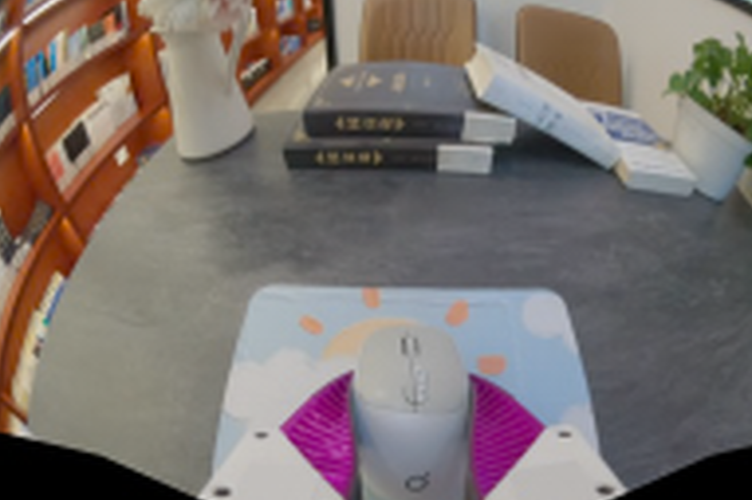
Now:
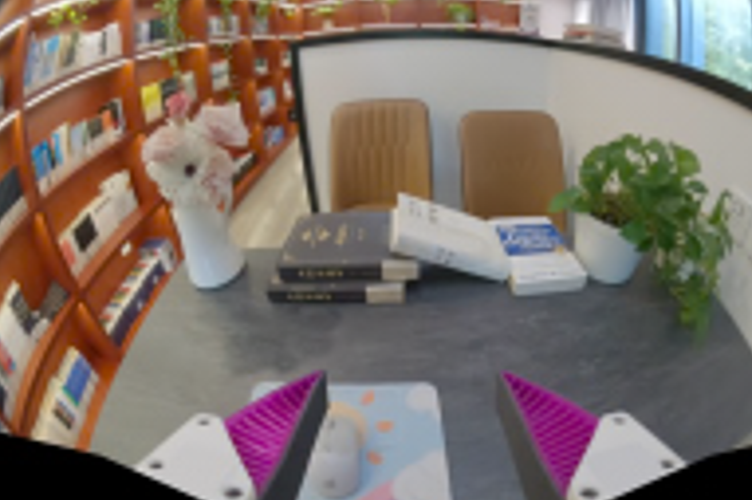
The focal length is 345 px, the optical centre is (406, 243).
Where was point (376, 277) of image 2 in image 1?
[452, 134]
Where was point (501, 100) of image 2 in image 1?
[554, 7]
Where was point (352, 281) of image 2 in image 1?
[416, 138]
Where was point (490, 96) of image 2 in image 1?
[542, 1]
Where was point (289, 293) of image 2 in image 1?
[319, 151]
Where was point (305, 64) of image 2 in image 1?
out of view
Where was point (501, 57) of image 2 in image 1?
out of view
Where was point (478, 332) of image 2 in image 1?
[597, 225]
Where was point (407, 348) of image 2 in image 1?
[507, 236]
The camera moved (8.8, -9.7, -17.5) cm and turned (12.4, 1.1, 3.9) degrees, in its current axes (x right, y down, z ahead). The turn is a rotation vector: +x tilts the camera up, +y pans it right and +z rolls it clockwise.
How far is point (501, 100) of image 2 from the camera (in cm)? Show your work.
In image 1: (554, 7)
Lens distortion: too large to triangulate
Depth ≈ 139.8 cm
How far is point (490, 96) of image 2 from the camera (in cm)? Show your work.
In image 1: (542, 1)
Lens distortion: too large to triangulate
Depth ≈ 138.9 cm
